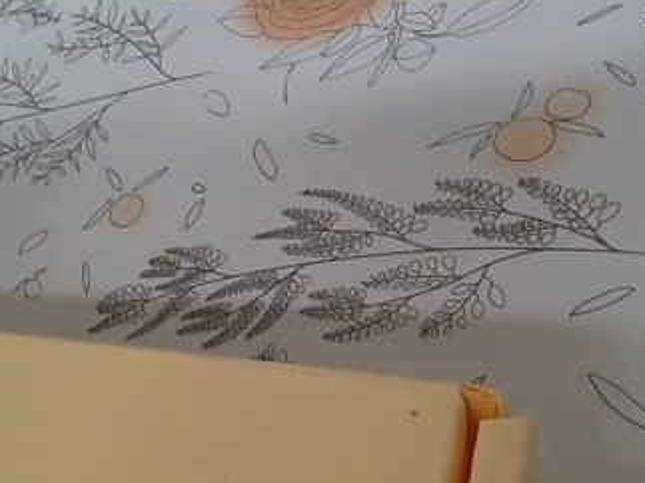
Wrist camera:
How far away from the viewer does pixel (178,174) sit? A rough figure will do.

Approximately 18 cm.

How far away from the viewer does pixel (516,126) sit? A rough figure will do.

Approximately 16 cm.

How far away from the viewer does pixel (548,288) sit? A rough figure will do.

Approximately 14 cm.

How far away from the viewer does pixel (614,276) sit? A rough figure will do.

Approximately 13 cm.

